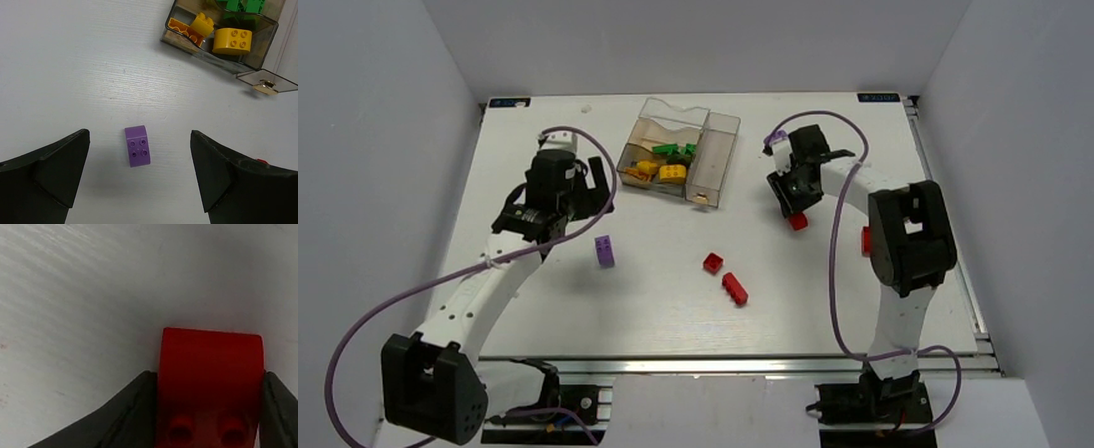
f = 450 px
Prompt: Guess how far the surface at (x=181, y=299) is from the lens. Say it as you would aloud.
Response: fourteen centimetres

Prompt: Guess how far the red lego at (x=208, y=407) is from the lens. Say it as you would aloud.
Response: fourteen centimetres

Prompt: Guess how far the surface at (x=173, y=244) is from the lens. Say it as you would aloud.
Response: thirteen centimetres

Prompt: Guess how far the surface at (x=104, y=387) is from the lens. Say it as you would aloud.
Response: sixteen centimetres

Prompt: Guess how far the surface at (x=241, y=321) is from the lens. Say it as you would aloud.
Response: fourteen centimetres

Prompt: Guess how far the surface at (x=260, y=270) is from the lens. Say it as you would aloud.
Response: thirteen centimetres

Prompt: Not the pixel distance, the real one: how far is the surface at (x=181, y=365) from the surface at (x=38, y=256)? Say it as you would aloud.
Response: five centimetres

